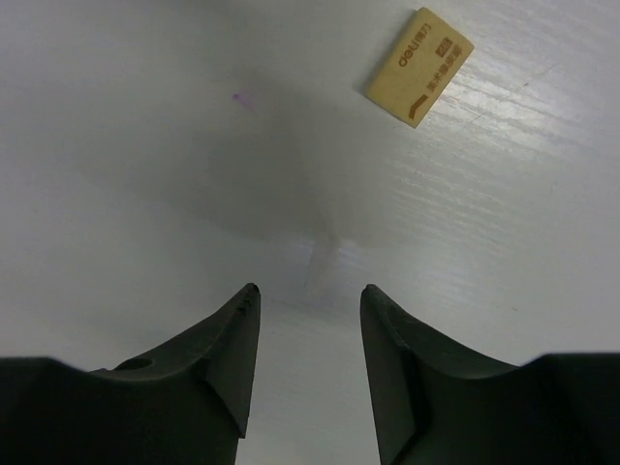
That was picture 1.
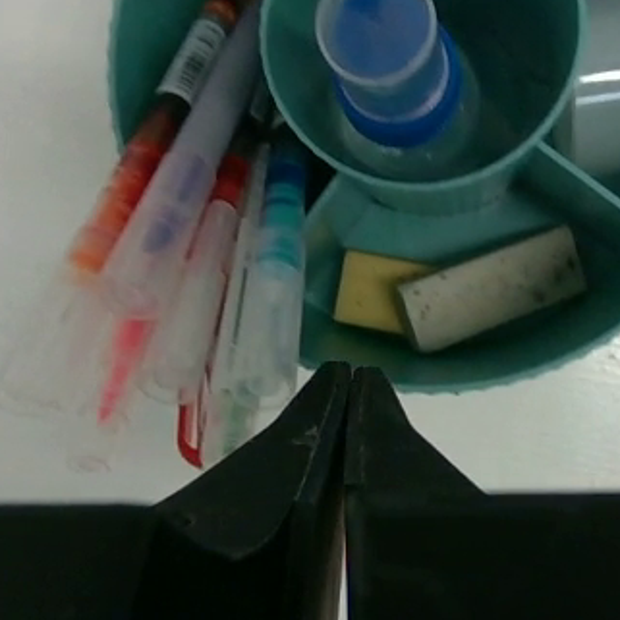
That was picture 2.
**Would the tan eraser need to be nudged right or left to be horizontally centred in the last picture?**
left

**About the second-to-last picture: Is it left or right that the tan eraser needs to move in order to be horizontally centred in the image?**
left

